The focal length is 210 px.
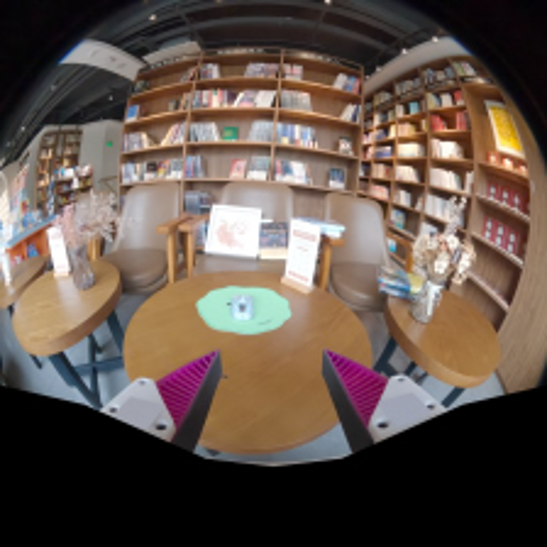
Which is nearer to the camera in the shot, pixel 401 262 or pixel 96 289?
pixel 96 289

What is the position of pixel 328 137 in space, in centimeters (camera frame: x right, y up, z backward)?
(62.1, 152.6, -201.8)

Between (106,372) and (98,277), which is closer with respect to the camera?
(98,277)

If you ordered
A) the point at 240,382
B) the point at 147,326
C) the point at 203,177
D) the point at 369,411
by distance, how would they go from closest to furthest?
the point at 369,411, the point at 240,382, the point at 147,326, the point at 203,177

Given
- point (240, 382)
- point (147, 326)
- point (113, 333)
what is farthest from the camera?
point (113, 333)

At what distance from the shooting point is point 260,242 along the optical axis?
3.905 ft

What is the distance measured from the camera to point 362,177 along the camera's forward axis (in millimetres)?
3893

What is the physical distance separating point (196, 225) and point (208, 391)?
1011 mm

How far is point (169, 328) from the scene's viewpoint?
17.86 inches

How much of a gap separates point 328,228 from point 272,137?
54.46 inches

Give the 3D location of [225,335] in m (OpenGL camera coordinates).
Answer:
(-0.109, -0.144, -0.465)

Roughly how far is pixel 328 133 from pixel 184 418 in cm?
261.2

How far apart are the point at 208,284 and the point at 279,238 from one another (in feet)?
2.05

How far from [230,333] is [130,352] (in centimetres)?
23.9

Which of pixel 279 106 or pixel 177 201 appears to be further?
pixel 279 106

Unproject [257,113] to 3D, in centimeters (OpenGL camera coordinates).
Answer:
(-16.4, 162.7, -173.4)

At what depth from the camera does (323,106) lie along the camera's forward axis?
1840 mm

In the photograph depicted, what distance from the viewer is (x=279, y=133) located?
1758 millimetres

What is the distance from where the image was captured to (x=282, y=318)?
0.54 m

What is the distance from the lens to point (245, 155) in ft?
6.89

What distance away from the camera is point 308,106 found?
1.61 m

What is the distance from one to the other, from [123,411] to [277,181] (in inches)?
85.10

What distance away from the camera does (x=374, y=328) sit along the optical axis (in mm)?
1442
